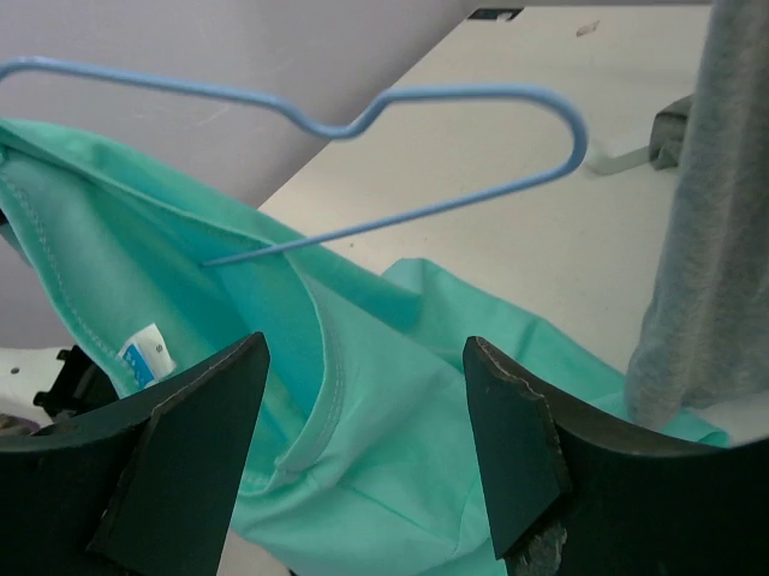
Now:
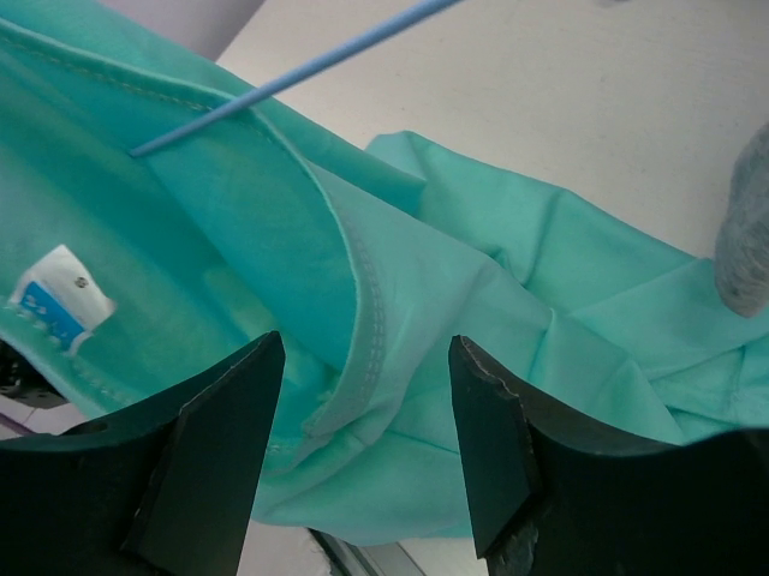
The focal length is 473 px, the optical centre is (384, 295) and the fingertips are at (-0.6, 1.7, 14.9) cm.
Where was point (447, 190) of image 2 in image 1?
[448, 309]
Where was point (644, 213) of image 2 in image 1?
[602, 343]
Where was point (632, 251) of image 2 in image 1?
[587, 373]
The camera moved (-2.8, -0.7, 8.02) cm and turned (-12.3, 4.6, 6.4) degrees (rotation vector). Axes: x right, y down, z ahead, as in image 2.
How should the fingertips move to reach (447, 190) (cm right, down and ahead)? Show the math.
In image 1: (448, 309)
Lens distortion: small
With the camera's turn undone = (448, 309) rotated by (12.3, -4.6, -6.4) degrees = (406, 202)
Disparity in x = 406 − 447 = -41 px
Pixels from centre = 406 − 384 = 22 px
Depth = (focal length × move right − pixels from centre × move ahead) / disparity = (473 × (-2.8) − 22 × 8.02) / (-41) = (-1324.4 − 176.44) / (-41) = -1500.84 / (-41) = 36.6 cm
Right of the camera = (x − centre x) × depth / focal length = (447 − 384) × 36.6 / 473 = 4.9 cm
Down from the camera = (y − centre y) × depth / focal length = (190 − 295) × 36.6 / 473 = -8.1 cm
From the fingertips = (right, down, depth) − fingertips = (4.9, -8.1, 36.6) − (-0.6, 1.7, 14.9) = (5.5, -9.8, 21.7) cm
Would the fingertips close on that exact spot? no
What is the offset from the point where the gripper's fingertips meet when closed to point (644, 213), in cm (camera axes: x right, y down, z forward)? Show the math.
In image 1: (602, 343)
Lens distortion: small
With the camera's turn undone = (602, 343) rotated by (12.3, -4.6, -6.4) degrees = (557, 219)
Disparity in x = 557 − 644 = -87 px
Pixels from centre = 557 − 384 = 173 px
Depth = (focal length × move right − pixels from centre × move ahead) / disparity = (473 × (-2.8) − 173 × 8.02) / (-87) = (-1324.4 − 1387.46) / (-87) = -2711.86 / (-87) = 31.2 cm
Right of the camera ≈ 17.4 cm
Down from the camera ≈ -5.5 cm
From the fingertips = (right, down, depth) − fingertips = (17.4, -5.5, 31.2) − (-0.6, 1.7, 14.9) = (18.0, -7.2, 16.3) cm
Would the fingertips close on that exact spot? no
